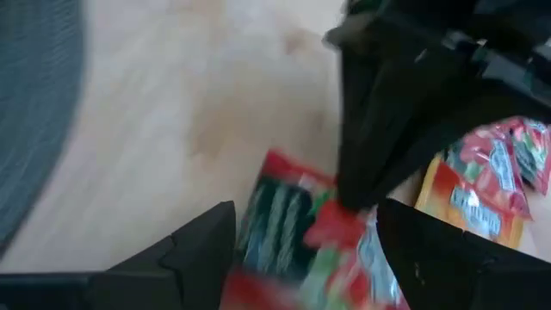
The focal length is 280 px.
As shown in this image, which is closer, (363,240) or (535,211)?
(363,240)

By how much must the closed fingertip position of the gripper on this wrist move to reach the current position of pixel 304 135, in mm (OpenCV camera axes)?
(1, -28, 4)

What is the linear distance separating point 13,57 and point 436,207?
163 mm

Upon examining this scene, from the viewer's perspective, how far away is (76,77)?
0.091 m

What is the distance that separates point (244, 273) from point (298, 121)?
2.40 inches

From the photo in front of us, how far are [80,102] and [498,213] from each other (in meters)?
0.181

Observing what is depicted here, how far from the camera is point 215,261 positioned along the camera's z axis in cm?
8.2

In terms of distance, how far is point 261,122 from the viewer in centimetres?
10.9

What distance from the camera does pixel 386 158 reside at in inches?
3.84

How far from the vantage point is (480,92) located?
7.9cm

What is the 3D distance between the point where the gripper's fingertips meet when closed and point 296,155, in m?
0.020

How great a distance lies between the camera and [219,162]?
9.8cm

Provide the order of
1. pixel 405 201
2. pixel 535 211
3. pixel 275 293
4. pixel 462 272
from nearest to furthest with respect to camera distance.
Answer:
pixel 462 272
pixel 275 293
pixel 405 201
pixel 535 211

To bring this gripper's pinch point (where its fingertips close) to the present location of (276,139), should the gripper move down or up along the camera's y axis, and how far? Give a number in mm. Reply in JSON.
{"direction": "up", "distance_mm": 26}

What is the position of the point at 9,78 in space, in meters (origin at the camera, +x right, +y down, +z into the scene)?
(-0.081, -0.024, 0.083)

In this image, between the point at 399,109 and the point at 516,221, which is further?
the point at 516,221

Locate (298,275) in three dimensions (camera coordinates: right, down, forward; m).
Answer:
(0.007, 0.040, 0.094)

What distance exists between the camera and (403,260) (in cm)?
8.7

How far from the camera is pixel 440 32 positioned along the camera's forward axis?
0.081 metres

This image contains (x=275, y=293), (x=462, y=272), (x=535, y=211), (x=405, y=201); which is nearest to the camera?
(x=462, y=272)

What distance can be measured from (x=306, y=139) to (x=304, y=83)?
27 millimetres

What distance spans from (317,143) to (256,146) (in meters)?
0.026

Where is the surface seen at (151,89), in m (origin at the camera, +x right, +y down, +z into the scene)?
(-0.045, -0.024, 0.098)

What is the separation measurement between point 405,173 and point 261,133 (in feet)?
0.177

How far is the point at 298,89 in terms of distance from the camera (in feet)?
0.395

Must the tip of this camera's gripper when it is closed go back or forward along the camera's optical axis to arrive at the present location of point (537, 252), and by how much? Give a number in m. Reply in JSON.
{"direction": "forward", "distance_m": 0.026}
